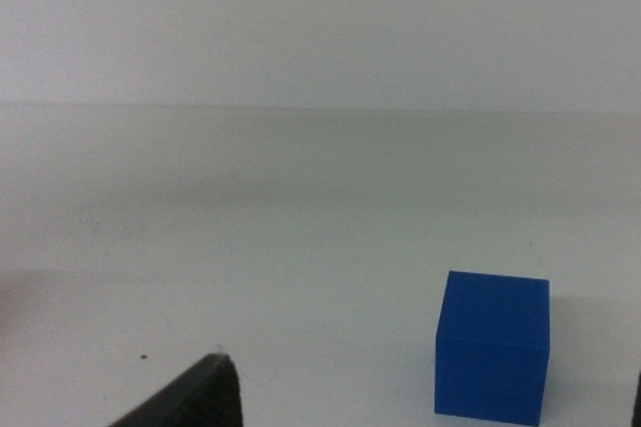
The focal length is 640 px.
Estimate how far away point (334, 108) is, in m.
0.641
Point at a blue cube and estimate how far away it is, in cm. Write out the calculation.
Position in the image: (493, 348)
Endpoints: (485, 419), (499, 276)
Span in the image = sqrt((499 - 485)^2 + (419 - 276)^2) = 144 px
Real span: about 6.8 cm
Depth = focal length * real span / span in the image = 640 * 6.8 / 144 = 30.2 cm
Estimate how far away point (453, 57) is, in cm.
60.6
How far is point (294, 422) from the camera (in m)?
0.311
